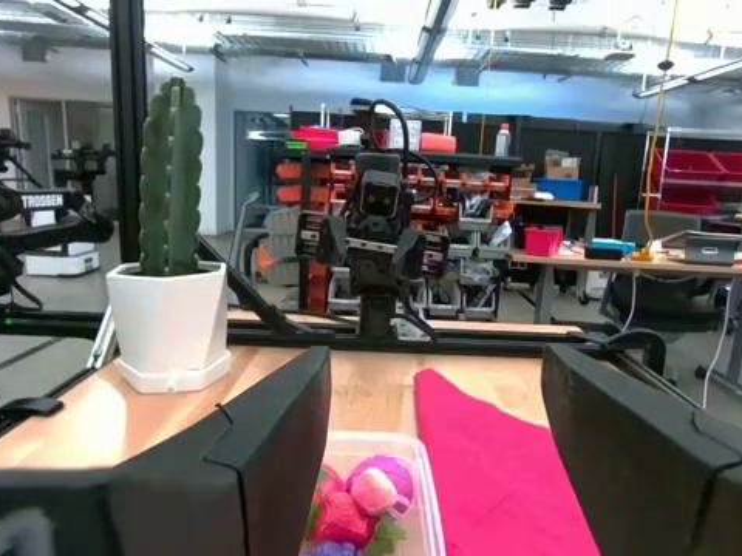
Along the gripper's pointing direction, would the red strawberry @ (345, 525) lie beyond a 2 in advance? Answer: Yes
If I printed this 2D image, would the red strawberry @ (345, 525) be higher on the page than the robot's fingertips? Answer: No
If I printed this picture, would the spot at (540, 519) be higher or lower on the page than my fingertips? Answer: Lower
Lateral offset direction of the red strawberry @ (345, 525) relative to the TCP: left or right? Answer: Left
